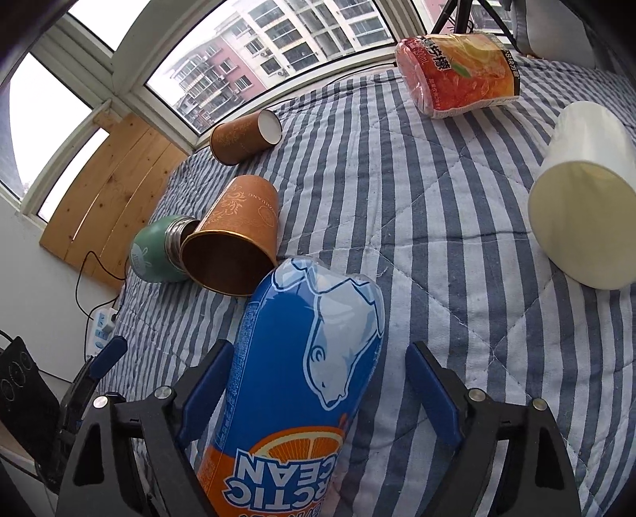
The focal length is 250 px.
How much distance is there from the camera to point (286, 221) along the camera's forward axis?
0.21 meters

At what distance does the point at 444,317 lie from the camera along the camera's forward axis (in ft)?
0.37

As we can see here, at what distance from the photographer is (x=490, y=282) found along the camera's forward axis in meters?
0.11

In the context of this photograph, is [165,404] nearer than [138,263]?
Yes

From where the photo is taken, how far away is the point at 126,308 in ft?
1.16

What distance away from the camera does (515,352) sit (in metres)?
0.09

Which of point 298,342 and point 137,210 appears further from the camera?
point 137,210

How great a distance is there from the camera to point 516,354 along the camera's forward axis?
0.275 feet

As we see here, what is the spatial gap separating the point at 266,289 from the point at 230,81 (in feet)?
2.18

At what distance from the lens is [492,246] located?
11.3cm

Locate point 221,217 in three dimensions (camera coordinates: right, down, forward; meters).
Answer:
(-0.063, -0.038, 0.147)

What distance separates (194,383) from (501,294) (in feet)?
0.47

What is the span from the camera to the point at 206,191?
14.04 inches

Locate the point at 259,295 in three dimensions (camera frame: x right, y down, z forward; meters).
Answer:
(-0.023, 0.008, 0.095)

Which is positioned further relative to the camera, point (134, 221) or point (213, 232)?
point (134, 221)

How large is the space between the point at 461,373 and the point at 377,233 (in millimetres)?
101

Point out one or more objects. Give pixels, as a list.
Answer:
- power strip [101,326]

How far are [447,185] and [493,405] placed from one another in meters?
0.14
